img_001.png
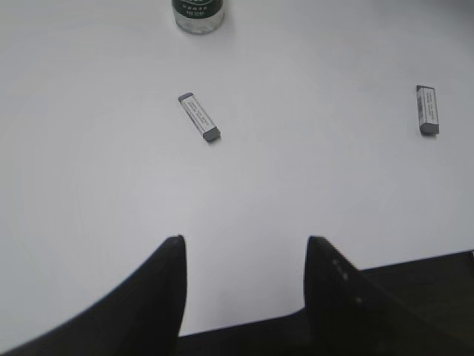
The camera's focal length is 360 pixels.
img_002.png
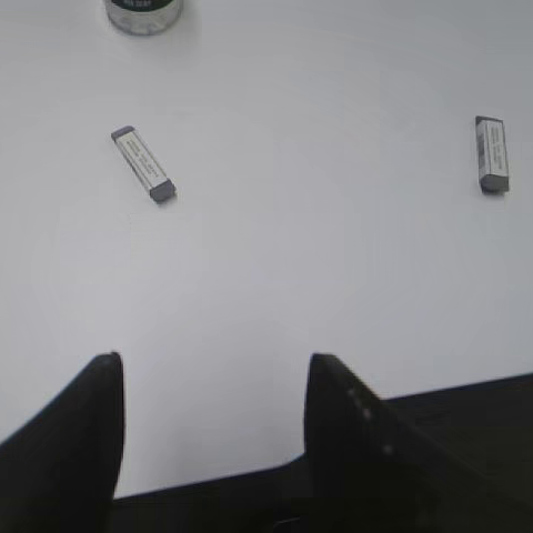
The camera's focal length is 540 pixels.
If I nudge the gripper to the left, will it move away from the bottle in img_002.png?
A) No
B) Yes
A
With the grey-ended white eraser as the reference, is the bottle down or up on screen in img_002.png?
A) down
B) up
B
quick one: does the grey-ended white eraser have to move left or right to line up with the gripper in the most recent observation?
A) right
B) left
A
